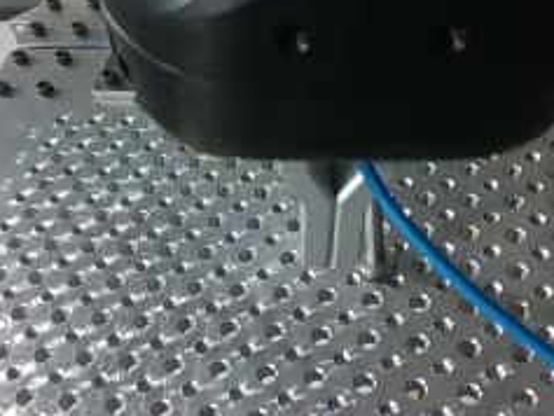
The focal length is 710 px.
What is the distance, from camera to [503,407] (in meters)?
0.269

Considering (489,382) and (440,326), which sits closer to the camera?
(489,382)

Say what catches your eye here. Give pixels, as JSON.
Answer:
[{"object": "blue cable", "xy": [522, 340]}]

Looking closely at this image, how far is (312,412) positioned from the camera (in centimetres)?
27.8

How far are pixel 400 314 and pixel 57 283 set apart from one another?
161 mm

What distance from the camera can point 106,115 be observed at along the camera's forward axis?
41.4 cm

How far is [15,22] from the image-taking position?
0.524m

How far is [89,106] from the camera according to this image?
16.61 inches

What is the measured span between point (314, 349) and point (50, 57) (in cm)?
27.8

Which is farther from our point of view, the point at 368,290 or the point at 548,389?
the point at 368,290

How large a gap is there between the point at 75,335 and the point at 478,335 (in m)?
0.175

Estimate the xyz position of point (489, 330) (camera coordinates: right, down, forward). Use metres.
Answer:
(0.088, 0.051, 0.293)

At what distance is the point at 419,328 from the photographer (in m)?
0.296

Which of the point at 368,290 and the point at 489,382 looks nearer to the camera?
the point at 489,382

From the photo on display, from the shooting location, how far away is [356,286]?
12.36 inches

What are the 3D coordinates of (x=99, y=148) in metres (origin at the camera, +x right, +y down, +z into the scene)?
(-0.099, -0.033, 0.395)

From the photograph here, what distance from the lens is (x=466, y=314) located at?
0.993 ft

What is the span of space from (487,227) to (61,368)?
0.199 m
